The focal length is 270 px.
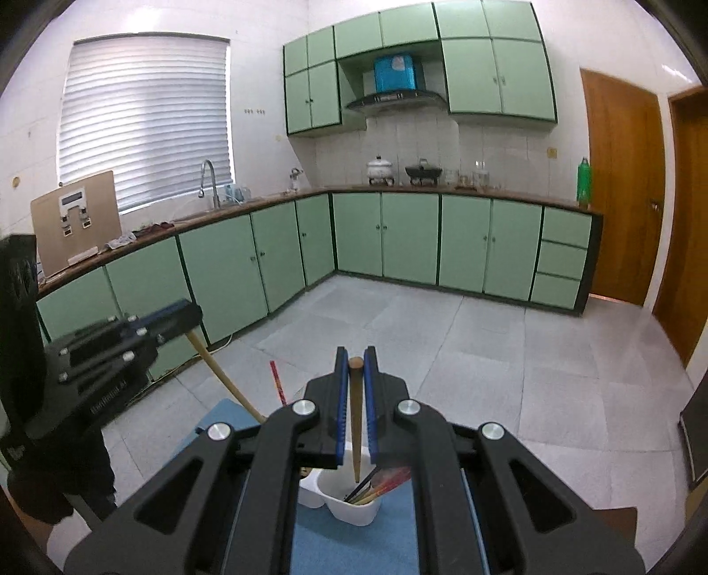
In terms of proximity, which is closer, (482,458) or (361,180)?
(482,458)

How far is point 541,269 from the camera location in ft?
5.034

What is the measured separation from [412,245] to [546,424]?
1538mm

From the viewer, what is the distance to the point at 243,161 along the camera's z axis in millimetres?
1968

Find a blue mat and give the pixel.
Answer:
(336, 544)

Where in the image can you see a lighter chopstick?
[355,425]

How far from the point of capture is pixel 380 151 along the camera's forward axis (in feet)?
7.624

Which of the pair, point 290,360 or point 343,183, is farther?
point 343,183

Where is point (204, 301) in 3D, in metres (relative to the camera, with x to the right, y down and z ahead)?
(-0.859, 0.063, 1.377)

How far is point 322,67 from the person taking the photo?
1779 millimetres

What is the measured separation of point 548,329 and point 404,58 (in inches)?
89.86

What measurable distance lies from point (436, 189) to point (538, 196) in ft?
2.697

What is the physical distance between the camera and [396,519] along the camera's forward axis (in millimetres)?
281

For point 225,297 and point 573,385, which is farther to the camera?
point 225,297

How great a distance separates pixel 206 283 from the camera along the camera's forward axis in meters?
1.373

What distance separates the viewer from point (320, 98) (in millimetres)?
1939

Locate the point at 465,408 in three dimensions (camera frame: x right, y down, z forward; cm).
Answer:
(47.5, 50.8, 102.9)

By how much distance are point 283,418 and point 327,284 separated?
225.6 cm

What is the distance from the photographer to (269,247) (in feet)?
5.646
